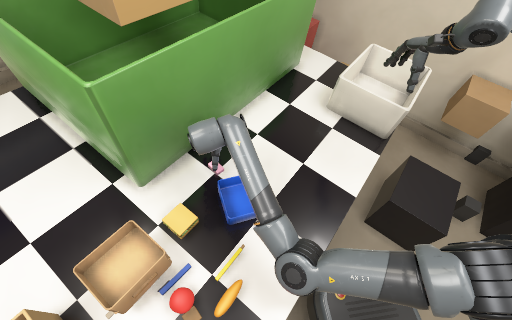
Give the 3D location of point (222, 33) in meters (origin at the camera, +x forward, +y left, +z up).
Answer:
(0.666, 0.090, 0.340)

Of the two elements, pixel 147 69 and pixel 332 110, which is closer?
pixel 147 69

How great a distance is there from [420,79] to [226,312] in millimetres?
1182

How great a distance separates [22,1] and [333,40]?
6.339 ft

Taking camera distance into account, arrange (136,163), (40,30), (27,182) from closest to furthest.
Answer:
(136,163) → (27,182) → (40,30)

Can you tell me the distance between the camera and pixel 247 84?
0.930 m

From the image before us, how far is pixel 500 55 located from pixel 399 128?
2.445ft

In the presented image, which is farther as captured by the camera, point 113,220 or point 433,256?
point 113,220

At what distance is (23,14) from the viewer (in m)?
0.841

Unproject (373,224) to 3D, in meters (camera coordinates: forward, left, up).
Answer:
(1.500, -0.712, -0.391)

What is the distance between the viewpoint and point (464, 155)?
6.388ft

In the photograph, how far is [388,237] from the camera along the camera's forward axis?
4.886 ft

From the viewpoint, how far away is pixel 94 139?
71.5 cm

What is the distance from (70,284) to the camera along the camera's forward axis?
594 mm

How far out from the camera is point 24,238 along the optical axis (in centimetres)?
64.2

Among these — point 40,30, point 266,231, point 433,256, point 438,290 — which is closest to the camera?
point 438,290

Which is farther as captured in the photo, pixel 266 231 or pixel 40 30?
pixel 40 30

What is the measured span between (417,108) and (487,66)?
482 mm

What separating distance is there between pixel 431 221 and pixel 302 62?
40.88 inches

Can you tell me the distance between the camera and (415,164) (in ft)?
4.817

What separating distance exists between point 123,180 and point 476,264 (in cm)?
84.1

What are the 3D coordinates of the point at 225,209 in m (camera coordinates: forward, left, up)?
(0.695, 0.086, -0.139)

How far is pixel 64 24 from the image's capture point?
949mm
